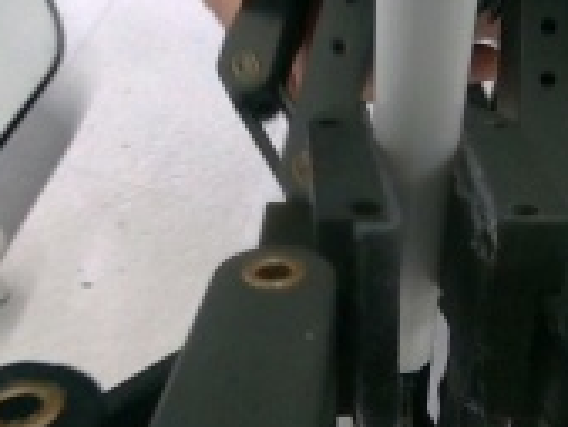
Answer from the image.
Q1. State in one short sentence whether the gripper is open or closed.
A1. The gripper is closed around a white object.

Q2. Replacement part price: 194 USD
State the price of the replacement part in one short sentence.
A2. The replacement part costs 194 USD.

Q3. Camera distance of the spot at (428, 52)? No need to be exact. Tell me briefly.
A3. 9 cm.

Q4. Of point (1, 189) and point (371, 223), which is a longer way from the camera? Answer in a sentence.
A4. Point (1, 189) is further.

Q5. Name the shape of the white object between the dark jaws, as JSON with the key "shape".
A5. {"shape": "cylinder"}

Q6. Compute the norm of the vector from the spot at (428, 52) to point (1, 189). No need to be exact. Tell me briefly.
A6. About 22 cm, straight-line.

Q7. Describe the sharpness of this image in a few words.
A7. Soft and slightly blurry.

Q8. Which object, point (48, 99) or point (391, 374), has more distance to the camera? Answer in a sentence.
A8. The farther one is point (48, 99).

